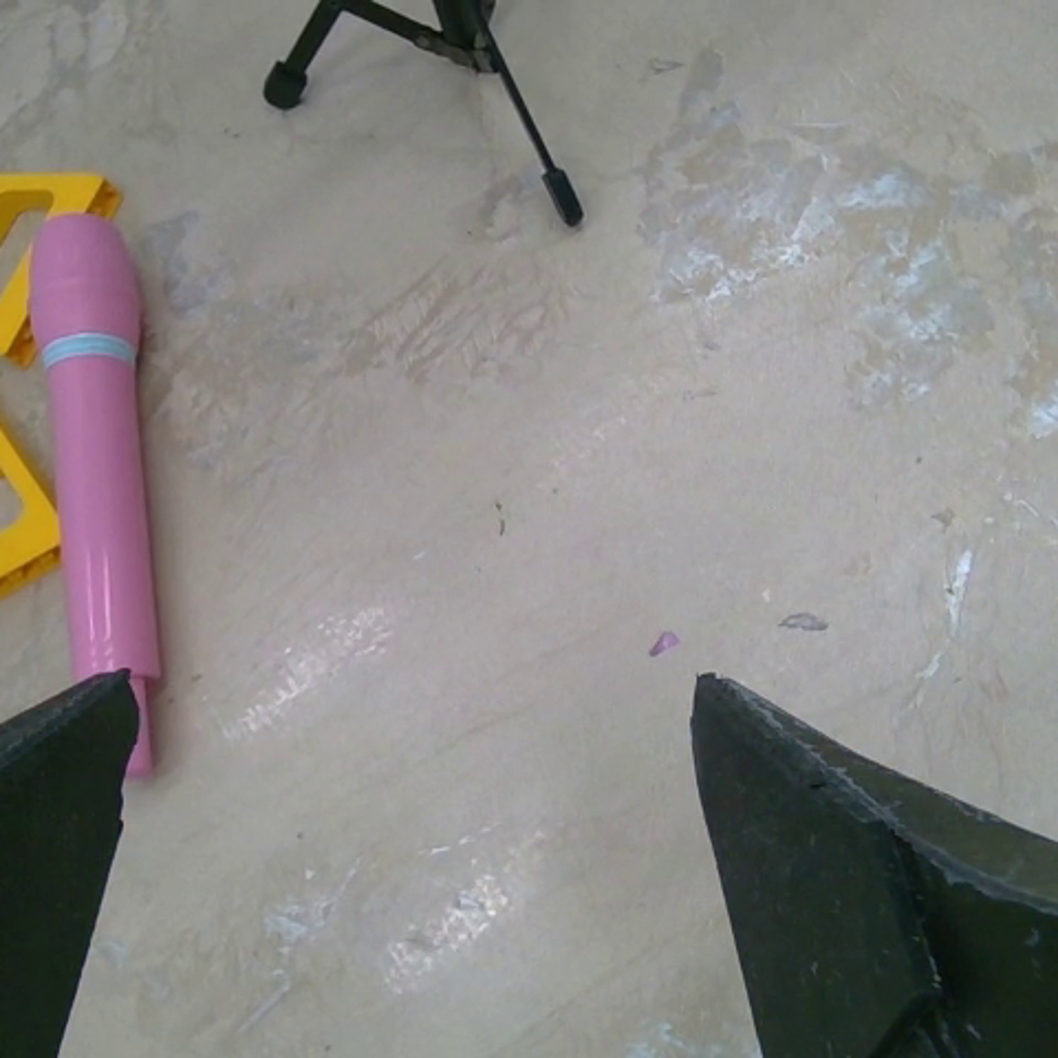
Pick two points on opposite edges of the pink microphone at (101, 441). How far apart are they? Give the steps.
True size ≈ 23.2 cm
Edge pixels: (74, 215), (142, 775)
Size in pixels = √((142 - 74)² + (775 - 215)²) = 564 px
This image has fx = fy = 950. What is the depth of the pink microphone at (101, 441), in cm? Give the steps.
Depth = focal length · true size / size in pixels = 950 · 23.2 / 564 = 39.1 cm
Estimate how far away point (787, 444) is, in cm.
33.5
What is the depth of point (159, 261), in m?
0.430
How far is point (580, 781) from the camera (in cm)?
32.2
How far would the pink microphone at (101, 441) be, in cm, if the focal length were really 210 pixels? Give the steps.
Depth = focal length · true size / size in pixels = 210 · 23.2 / 564 = 8.6 cm
